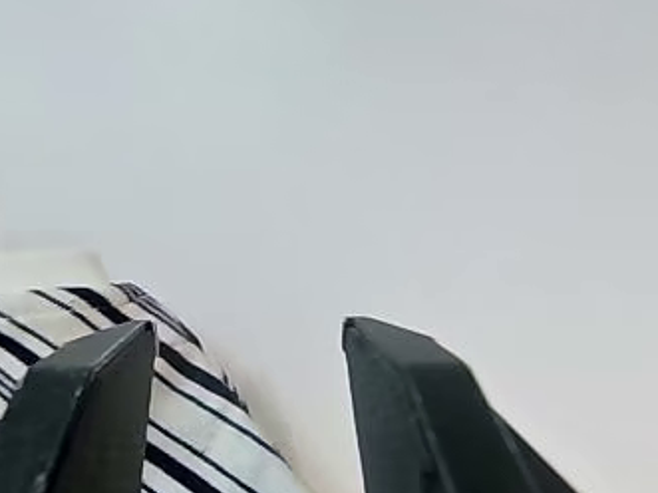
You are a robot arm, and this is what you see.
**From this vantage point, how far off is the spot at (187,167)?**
20.8 cm.

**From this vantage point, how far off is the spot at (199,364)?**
15.9 cm.

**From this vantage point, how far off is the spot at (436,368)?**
7.5 cm.

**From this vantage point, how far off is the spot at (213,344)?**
16.4 cm.

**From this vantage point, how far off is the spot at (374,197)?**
20.7 cm.

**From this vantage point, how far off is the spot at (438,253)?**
19.5 cm.

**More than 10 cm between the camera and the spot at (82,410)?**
Nope.

